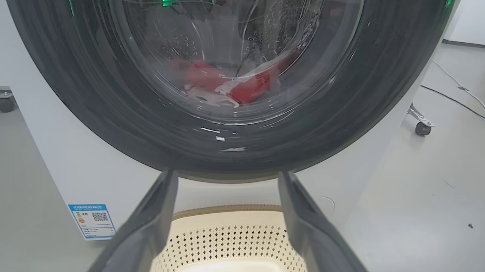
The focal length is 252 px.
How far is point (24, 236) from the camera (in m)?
0.49
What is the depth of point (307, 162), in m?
0.35
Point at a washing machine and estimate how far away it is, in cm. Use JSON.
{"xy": [72, 162], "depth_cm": 35.7}
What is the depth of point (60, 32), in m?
0.24
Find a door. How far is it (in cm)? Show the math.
Position in the image: (57, 85)
Edge pixels: (35, 65), (425, 65)
Size in pixels = 425 - 35 = 390 px
Physical size ≈ 41.5 cm
Depth = focal length * physical size / size in pixels = 252 * 41.5 / 390 = 26.8 cm
